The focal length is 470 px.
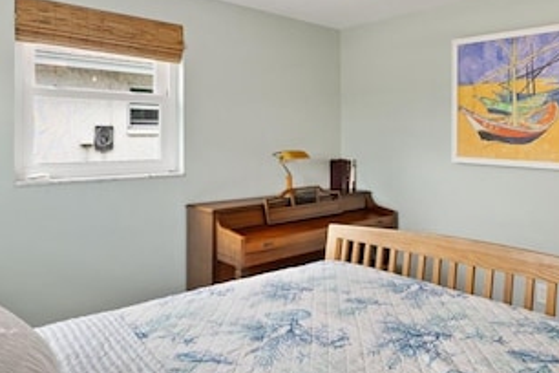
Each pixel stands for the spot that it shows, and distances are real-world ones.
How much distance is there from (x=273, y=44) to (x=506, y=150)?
186cm

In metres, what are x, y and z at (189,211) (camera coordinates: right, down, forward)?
(-0.58, 0.14, 3.20)

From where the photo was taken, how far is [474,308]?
169cm

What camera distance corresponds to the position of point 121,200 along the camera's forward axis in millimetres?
2929

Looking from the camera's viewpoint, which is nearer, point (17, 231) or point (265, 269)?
point (17, 231)

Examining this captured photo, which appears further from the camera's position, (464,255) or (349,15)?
(349,15)

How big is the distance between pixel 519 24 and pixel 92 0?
8.58 feet

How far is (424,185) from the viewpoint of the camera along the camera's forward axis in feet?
11.3

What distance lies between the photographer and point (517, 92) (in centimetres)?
279

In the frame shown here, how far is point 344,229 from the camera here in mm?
2414

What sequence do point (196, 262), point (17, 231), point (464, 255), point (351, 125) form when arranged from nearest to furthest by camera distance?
point (464, 255), point (17, 231), point (196, 262), point (351, 125)

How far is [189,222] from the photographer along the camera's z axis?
3210 mm

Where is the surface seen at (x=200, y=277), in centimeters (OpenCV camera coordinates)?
(-49, 56, 315)

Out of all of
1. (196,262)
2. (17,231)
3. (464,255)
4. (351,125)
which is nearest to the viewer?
(464,255)

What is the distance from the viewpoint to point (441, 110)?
3.27 metres

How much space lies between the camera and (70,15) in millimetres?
2607

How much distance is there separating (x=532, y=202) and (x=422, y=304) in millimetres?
1555

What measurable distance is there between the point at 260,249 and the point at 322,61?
1.78m

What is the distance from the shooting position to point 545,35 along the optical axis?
2623mm

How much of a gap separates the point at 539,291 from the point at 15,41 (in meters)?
3.31

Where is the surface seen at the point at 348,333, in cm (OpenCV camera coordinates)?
(23, 45, 153)

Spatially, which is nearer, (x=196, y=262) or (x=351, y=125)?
(x=196, y=262)

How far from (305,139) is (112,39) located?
1.68m
